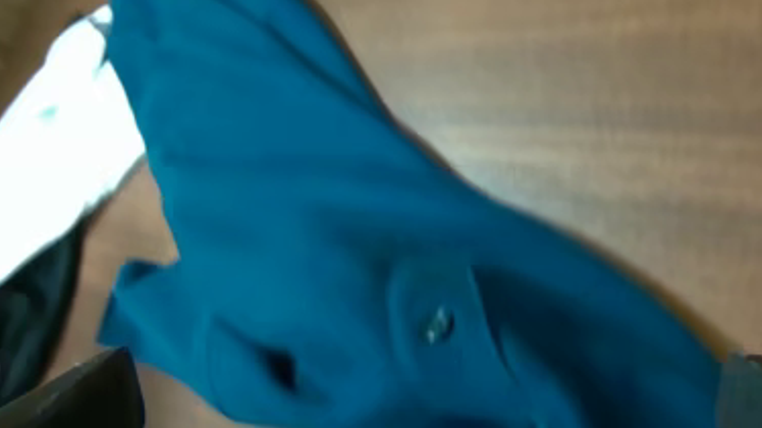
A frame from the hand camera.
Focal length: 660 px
1. how far from the small button at pixel (439, 327) are the gripper tips right now
Give it in millimetres.
roughly 134 millimeters
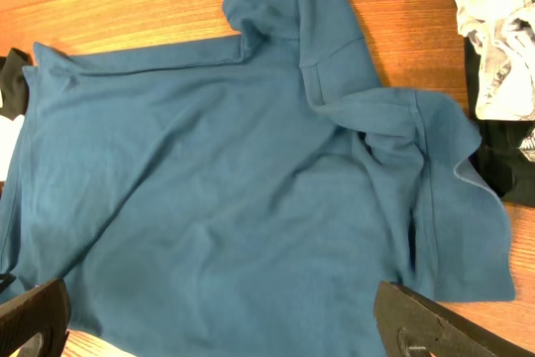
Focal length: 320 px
2. how far from the whole shirt at pixel (239, 183) are the gripper tips right now
Give it in millimetres.
roughly 314 millimeters
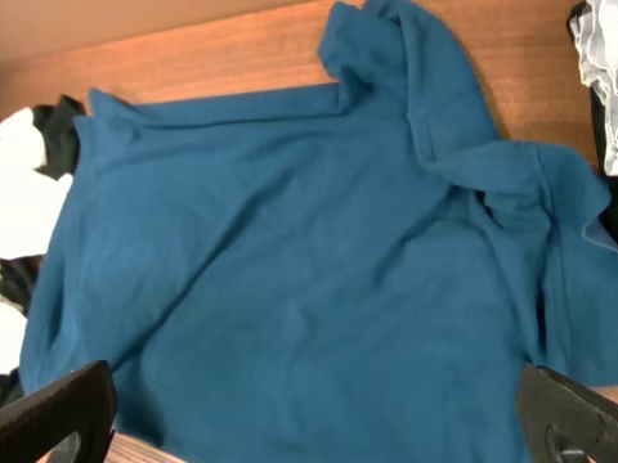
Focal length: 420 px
3. how far from the whole shirt at pixel (326, 257) are the gripper tips right now
Give it in millimetres.
roughly 353 millimeters
